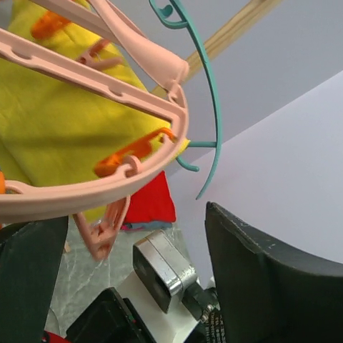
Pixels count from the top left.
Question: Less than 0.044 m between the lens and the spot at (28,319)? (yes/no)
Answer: No

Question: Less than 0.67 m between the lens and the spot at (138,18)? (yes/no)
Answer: Yes

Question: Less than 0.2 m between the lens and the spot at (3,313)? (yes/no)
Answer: Yes

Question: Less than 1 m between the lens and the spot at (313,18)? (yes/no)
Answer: Yes

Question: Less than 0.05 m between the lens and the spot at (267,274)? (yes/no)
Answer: No

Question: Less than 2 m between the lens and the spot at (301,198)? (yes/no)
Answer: Yes

